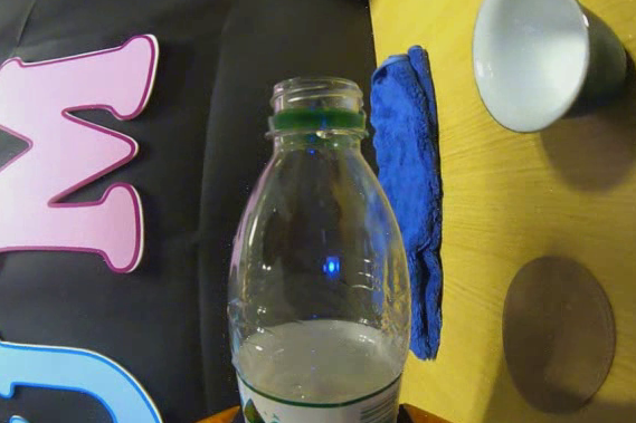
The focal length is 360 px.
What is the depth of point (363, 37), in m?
0.469
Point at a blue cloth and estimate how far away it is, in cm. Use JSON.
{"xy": [402, 90], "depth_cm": 30.3}
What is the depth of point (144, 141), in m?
0.395
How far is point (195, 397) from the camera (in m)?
0.423
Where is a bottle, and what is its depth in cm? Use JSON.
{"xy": [318, 305], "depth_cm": 9.2}
